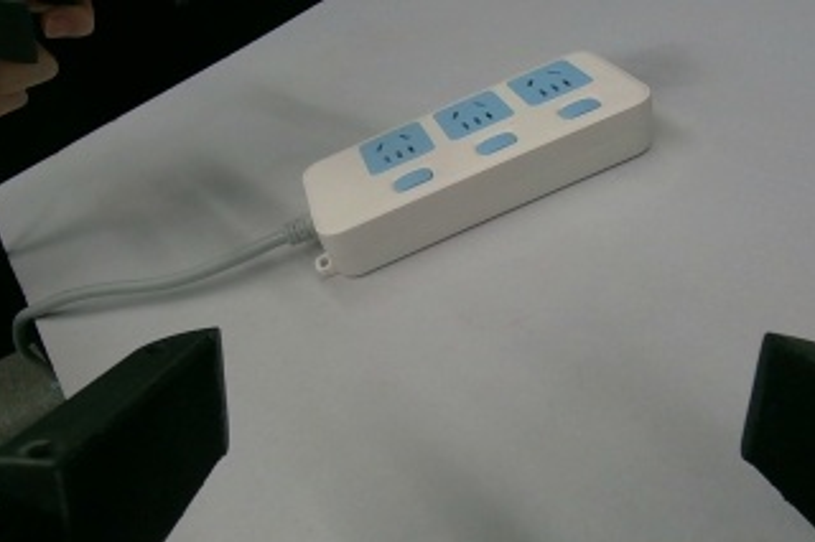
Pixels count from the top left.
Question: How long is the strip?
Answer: Estimated 16.4 cm.

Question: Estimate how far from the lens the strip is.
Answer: Roughly 25.1 cm.

